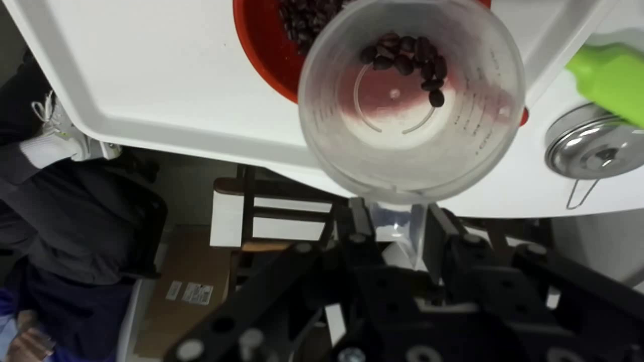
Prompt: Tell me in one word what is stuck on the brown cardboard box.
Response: Labels

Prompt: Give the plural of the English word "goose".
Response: Geese

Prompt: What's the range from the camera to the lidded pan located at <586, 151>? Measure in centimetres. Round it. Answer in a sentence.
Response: From the look of it, the lidded pan located at <586, 151> is 42 centimetres from the camera.

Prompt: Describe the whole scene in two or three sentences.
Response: A gripper holds a clear plastic cup containing a few dark beans over a white tray, next to a red bowl with more beans. A silver metal container and a bright green object are on the right. A person in dark trousers and a white shoe is seated on the left, with a cardboard box below.

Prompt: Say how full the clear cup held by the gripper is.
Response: Mostly empty

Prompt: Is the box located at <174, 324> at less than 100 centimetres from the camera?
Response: no

